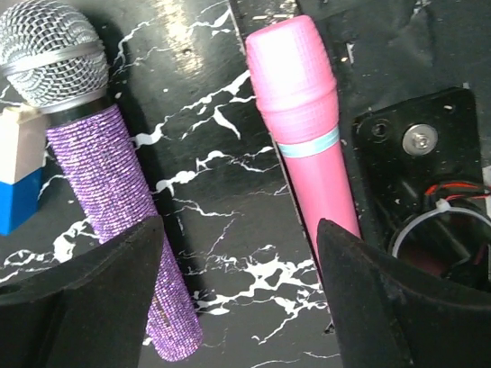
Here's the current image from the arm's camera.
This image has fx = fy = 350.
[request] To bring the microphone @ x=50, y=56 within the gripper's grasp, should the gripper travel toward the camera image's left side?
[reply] yes
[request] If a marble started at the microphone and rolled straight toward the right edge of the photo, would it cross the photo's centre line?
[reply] yes
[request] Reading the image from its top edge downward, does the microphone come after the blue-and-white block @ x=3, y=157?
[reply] no
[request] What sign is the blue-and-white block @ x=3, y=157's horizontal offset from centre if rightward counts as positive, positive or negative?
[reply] negative
